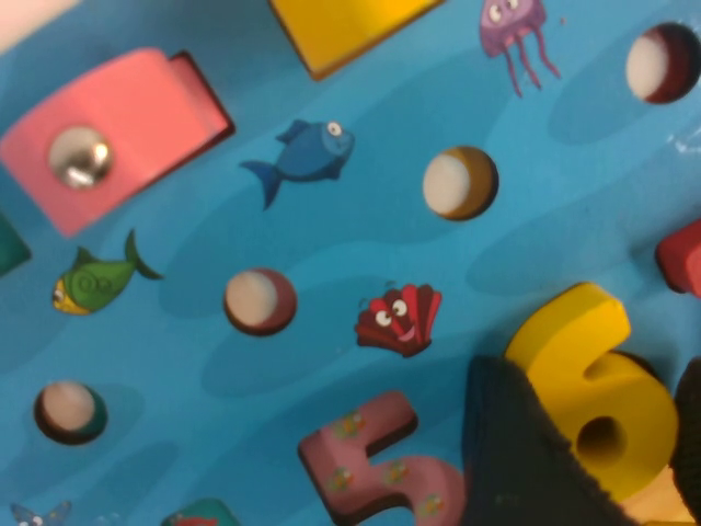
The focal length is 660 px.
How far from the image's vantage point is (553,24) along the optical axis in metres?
0.101

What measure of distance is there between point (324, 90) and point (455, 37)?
2.1 centimetres

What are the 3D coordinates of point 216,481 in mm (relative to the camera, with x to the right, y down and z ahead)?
(-25, 39, 122)

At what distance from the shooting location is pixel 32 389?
114 mm

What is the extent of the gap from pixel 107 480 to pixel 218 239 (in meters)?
0.050

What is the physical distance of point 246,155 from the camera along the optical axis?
0.104 meters

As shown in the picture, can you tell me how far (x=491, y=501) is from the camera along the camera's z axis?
0.215 ft

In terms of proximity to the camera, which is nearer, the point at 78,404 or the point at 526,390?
the point at 526,390

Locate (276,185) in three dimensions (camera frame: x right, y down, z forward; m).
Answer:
(-0.012, -0.013, 0.106)

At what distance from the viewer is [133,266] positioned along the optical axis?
0.109 m

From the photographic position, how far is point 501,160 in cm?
10.7

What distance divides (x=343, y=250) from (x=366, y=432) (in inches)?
1.40

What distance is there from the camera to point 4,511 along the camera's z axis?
0.395ft

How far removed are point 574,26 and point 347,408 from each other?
7.2 cm

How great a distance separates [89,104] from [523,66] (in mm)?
64

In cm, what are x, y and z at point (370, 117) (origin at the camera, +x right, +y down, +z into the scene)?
(0.3, -2.4, 10.3)

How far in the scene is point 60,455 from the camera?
0.118 m

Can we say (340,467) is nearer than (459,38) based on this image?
No

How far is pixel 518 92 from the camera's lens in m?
0.104

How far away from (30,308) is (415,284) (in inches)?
2.50
